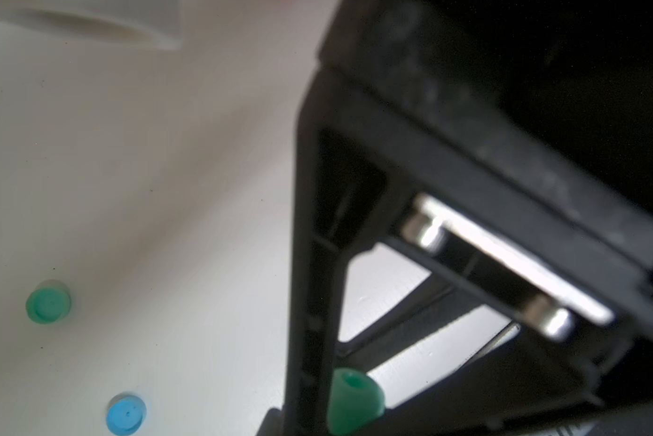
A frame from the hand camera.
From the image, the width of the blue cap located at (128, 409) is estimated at 2.7 centimetres.
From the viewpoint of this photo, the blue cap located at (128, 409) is 24.8 centimetres away.
